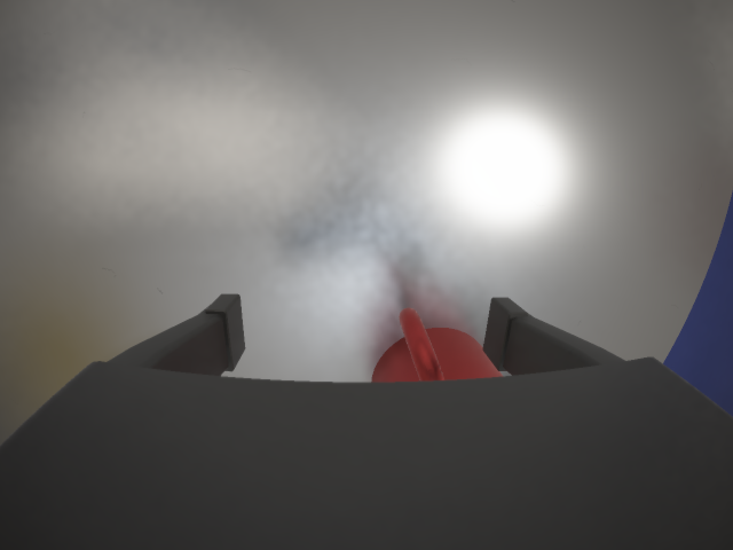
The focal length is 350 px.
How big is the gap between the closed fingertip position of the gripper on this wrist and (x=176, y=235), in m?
0.142

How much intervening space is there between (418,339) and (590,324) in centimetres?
17.2

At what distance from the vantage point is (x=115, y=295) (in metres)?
0.204

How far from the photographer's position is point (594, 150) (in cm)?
19.0

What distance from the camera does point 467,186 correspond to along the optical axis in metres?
0.195

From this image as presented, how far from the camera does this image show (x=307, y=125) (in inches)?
7.15

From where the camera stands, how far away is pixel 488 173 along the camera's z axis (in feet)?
0.634

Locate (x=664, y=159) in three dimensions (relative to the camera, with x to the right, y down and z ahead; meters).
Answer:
(0.238, -0.090, 0.192)

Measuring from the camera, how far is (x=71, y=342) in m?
0.213

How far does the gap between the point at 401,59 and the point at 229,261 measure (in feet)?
0.525

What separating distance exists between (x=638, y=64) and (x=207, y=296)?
359 mm

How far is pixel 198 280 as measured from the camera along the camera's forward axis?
204 millimetres

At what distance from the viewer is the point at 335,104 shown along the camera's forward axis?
17.9cm

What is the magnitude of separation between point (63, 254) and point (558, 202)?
35.9cm

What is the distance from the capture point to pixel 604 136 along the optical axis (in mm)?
188

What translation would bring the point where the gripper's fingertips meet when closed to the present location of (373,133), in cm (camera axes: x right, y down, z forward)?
(0.4, -10.0, 5.1)

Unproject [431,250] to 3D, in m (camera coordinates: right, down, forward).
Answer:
(0.039, -0.015, 0.205)

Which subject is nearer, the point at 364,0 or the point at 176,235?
the point at 364,0

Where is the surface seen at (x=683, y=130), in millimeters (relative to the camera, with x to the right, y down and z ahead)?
(267, -120, 185)

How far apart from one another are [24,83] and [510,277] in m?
0.410

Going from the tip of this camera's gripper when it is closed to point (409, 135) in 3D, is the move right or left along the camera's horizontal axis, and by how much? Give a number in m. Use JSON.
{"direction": "right", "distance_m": 0.025}

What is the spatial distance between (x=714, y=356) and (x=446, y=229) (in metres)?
2.143
